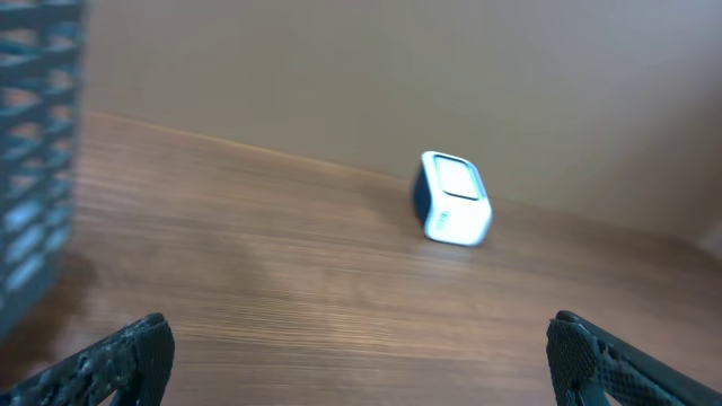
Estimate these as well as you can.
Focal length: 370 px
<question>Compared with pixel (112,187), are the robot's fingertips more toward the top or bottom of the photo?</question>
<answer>bottom</answer>
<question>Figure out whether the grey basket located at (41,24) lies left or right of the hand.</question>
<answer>left</answer>
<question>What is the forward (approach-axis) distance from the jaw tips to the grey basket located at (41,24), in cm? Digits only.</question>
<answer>13</answer>
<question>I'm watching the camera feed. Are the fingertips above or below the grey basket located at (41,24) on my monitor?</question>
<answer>below</answer>
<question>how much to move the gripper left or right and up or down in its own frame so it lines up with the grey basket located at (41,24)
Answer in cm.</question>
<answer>left: 16 / up: 7</answer>
